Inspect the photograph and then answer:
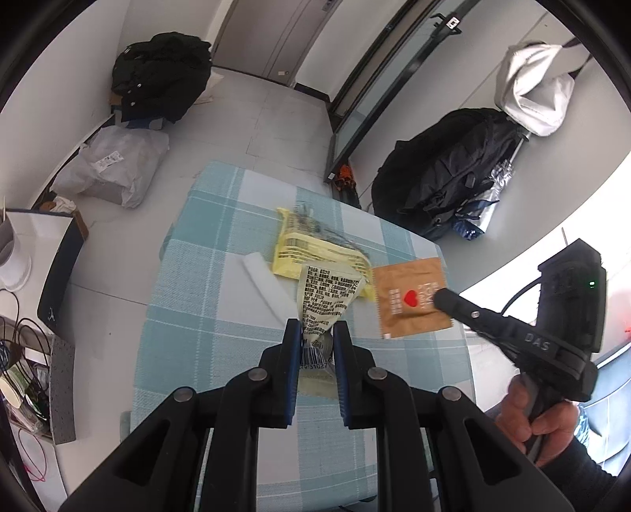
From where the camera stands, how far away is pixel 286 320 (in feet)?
0.720

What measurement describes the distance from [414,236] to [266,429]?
0.388 metres

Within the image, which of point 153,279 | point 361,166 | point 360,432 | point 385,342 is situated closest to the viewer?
point 360,432

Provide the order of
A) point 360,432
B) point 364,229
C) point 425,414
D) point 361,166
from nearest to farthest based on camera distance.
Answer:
point 425,414 < point 360,432 < point 364,229 < point 361,166

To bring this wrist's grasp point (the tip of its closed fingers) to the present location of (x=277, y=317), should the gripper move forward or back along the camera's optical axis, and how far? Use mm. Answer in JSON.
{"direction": "forward", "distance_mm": 90}

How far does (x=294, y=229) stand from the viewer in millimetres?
262

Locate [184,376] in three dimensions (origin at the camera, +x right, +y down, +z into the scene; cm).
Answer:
(-10.2, 8.4, 15.7)

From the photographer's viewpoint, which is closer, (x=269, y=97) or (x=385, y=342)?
(x=385, y=342)

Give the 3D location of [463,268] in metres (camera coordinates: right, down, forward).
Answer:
(0.379, -0.002, 0.539)

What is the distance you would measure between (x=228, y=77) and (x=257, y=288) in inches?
82.69

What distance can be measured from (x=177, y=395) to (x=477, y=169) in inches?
24.15

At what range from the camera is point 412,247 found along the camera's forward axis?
1.301 ft

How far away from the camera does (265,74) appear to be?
169.5 centimetres

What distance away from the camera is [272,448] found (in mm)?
158

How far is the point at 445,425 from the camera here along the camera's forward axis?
0.052 meters

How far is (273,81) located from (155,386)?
2487 millimetres

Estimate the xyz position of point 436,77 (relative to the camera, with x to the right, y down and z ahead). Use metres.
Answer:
(0.483, -0.758, 0.644)

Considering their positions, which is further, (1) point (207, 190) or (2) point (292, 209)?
(2) point (292, 209)

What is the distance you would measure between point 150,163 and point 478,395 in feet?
5.663

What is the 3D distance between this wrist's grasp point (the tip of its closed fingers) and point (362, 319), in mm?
152

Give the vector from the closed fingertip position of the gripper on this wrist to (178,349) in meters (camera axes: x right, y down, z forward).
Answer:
(-0.109, 0.030, 0.035)

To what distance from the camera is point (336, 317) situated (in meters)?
0.126

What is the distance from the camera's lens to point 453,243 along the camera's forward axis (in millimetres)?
581

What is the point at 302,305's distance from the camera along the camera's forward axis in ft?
0.418

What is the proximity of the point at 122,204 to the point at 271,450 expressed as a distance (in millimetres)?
755

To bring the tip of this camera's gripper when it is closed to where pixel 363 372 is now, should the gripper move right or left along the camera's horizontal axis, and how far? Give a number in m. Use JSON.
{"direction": "right", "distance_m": 0.018}

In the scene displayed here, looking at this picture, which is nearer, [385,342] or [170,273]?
[170,273]
